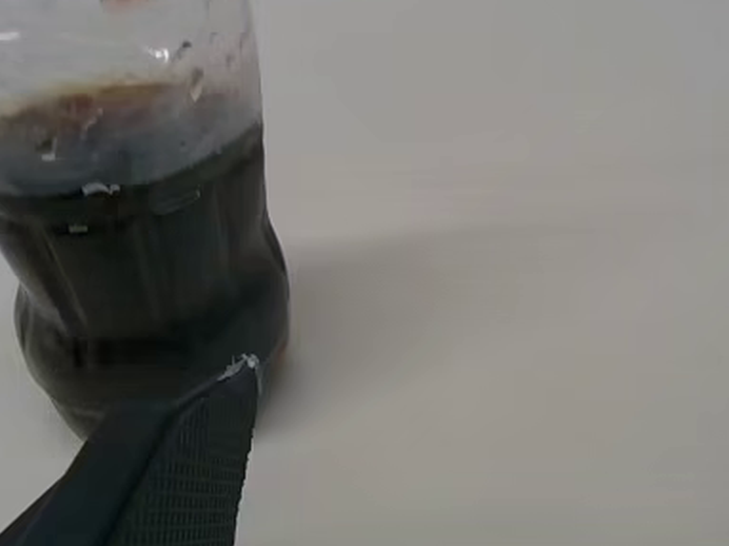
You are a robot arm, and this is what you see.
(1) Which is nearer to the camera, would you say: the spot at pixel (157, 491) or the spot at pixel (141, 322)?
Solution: The spot at pixel (157, 491).
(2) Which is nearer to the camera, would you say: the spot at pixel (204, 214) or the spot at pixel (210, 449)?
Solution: The spot at pixel (210, 449).
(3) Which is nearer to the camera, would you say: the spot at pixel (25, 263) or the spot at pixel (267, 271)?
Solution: The spot at pixel (25, 263).
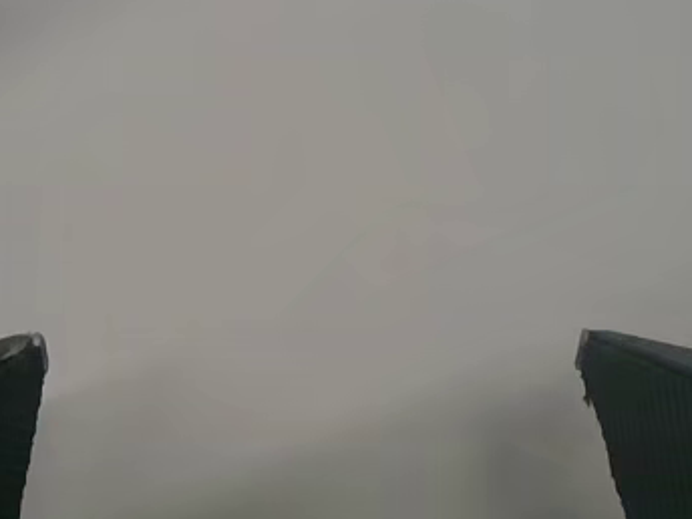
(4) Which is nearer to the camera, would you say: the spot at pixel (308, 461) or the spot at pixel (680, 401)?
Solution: The spot at pixel (680, 401).
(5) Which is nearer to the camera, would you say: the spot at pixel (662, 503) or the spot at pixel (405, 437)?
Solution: The spot at pixel (662, 503).
